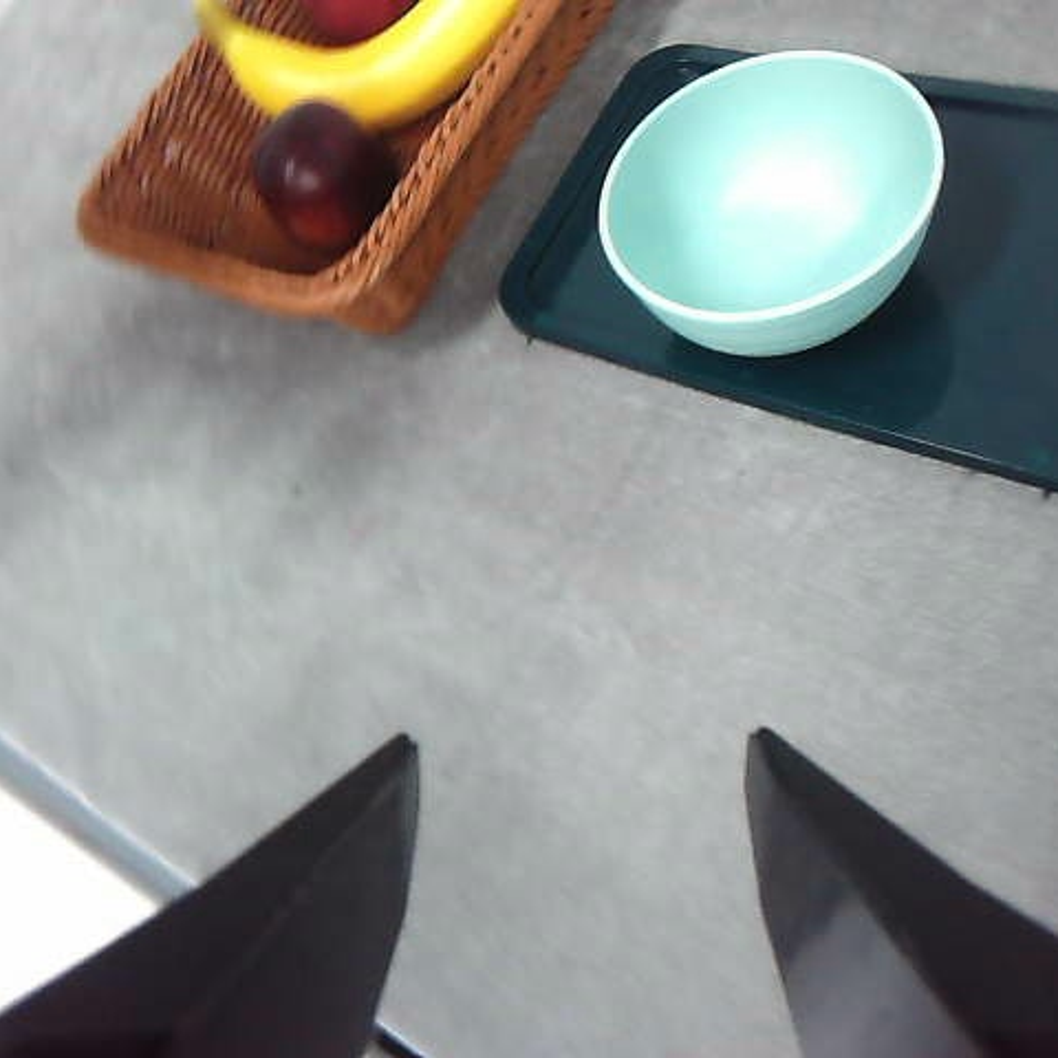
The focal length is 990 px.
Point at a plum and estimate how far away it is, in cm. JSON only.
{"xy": [320, 175], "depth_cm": 43.9}
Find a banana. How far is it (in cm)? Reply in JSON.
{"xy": [373, 73], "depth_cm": 47.4}
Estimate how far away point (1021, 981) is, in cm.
7.1
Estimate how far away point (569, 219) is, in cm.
45.6
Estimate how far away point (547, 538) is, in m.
0.390
